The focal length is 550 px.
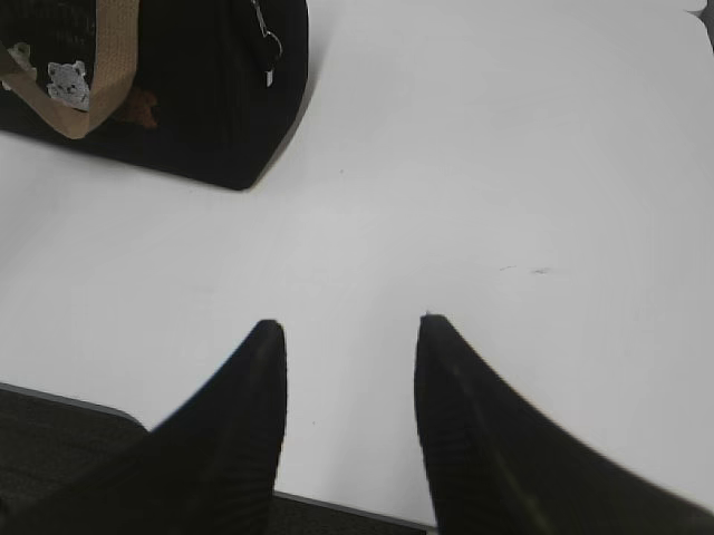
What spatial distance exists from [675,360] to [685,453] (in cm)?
5.3

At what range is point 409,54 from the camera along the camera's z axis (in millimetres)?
445

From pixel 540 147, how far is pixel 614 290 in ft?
0.389

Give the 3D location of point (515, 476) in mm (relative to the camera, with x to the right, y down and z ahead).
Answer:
(19, 27, 66)

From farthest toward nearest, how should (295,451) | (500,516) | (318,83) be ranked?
(318,83)
(295,451)
(500,516)

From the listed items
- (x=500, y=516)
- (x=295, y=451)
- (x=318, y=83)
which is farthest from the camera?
(x=318, y=83)

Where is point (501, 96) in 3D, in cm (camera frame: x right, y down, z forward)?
(11.0, -11.7, 42.6)

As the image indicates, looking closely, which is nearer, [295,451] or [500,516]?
[500,516]

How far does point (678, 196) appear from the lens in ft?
1.270

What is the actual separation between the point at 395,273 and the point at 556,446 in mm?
260

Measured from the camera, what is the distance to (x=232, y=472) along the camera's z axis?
0.069 metres

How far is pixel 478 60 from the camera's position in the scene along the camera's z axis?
44.8cm

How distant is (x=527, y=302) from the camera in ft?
1.085

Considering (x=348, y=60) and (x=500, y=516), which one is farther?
(x=348, y=60)

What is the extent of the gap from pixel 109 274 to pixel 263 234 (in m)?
0.091

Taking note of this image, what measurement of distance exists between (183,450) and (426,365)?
5.1 centimetres

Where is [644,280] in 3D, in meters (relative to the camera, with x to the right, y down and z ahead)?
(0.179, 0.021, 0.347)

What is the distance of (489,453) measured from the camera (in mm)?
72

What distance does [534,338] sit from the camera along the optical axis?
31.9 centimetres

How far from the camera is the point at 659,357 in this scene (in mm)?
320

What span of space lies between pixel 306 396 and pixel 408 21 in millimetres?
332

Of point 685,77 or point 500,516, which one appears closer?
point 500,516

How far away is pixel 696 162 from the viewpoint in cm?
40.7
